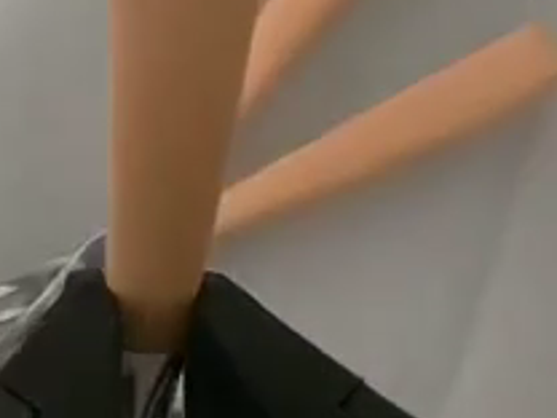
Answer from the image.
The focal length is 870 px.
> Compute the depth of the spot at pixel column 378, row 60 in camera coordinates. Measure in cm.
It's 26.2 cm away.
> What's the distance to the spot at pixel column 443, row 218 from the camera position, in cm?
25.3 cm from the camera.
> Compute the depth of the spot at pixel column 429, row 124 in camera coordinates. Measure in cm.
Roughly 24.8 cm from the viewpoint.
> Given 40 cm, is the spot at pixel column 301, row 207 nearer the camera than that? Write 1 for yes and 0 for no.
1
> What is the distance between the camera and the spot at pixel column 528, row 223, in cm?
The depth is 25.7 cm.
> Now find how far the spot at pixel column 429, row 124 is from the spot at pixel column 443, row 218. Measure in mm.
approx 26 mm
